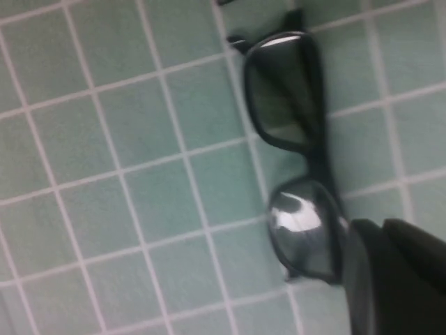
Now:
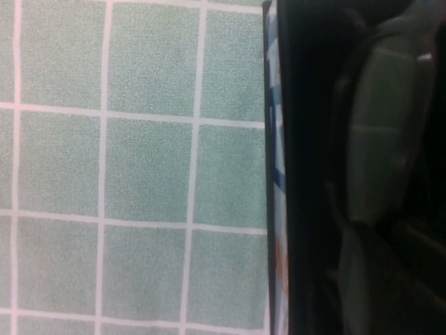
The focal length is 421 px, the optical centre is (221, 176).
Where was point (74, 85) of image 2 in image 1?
out of view
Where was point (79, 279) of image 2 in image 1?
out of view
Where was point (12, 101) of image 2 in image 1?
out of view
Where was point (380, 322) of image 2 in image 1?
on the gripper
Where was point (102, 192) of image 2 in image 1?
out of view
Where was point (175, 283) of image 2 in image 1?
out of view
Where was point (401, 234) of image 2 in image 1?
on the gripper
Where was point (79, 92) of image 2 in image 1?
out of view
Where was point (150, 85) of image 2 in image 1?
out of view
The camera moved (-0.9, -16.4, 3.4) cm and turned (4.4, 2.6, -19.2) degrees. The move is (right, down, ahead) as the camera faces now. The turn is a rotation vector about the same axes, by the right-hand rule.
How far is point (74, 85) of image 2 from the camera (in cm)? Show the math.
Match in image 1: out of view, so can't triangulate
Estimated depth ≈ 19.2 cm
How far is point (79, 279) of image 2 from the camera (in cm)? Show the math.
Match in image 1: out of view, so can't triangulate
Estimated depth ≈ 20.4 cm
